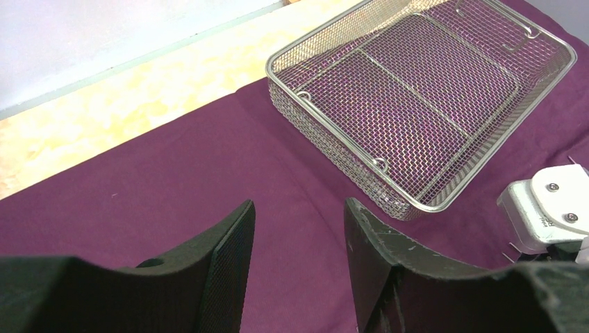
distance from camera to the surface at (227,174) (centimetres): 35.1
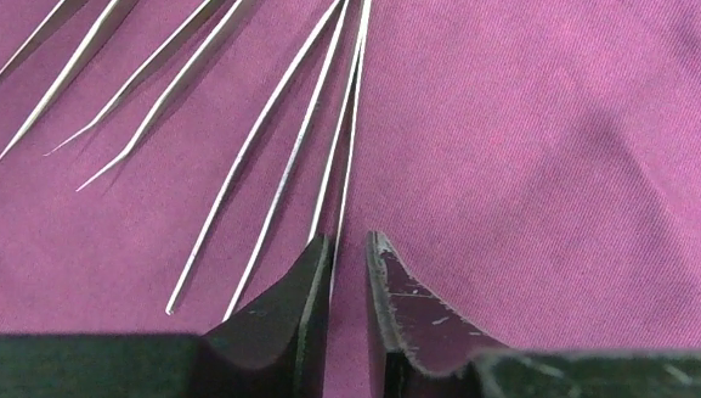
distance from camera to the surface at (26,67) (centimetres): 15.5
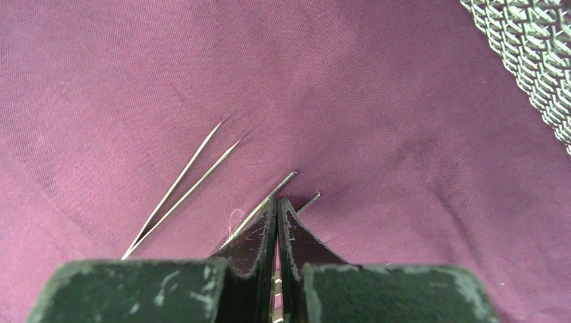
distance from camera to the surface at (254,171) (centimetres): 14.4
